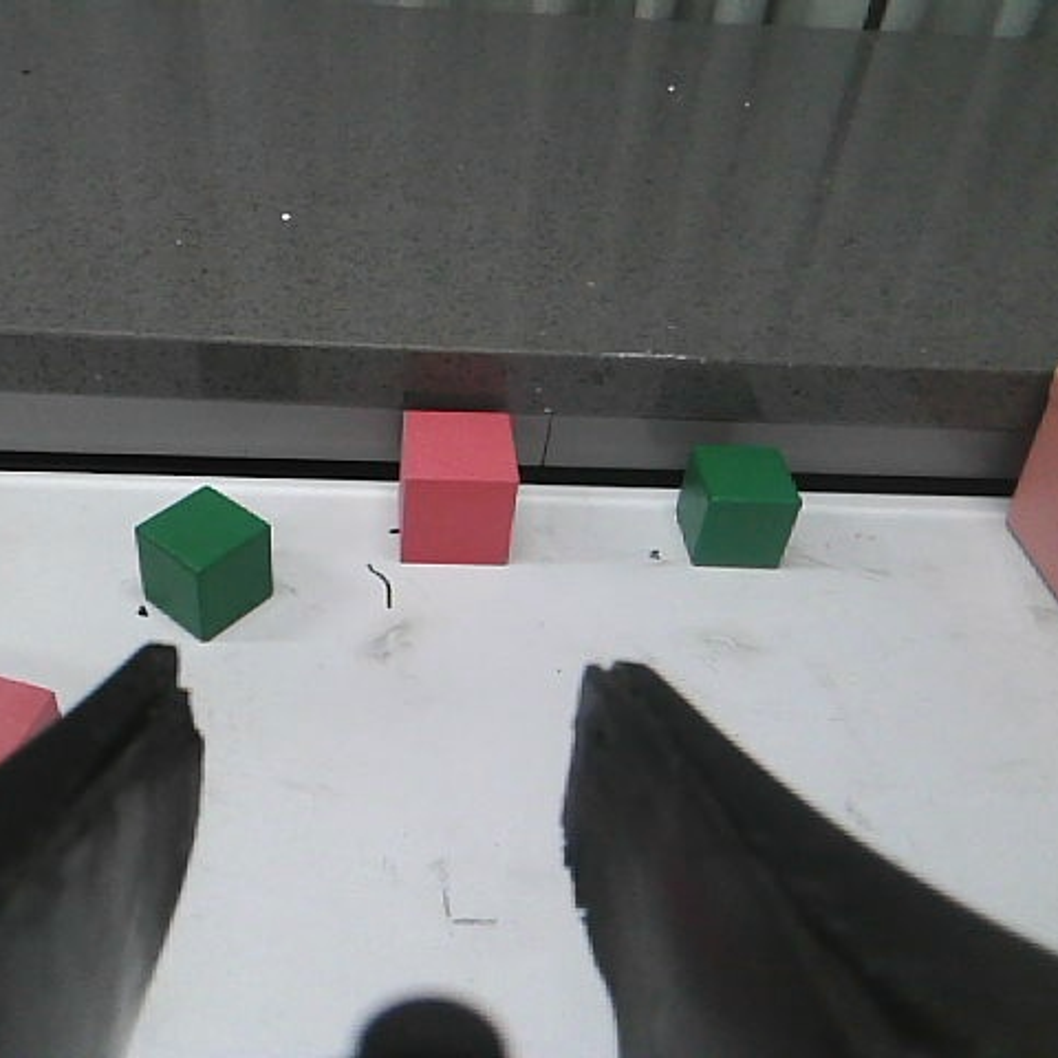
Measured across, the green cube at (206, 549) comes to 70 mm.
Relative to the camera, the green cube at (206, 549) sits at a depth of 519 mm.
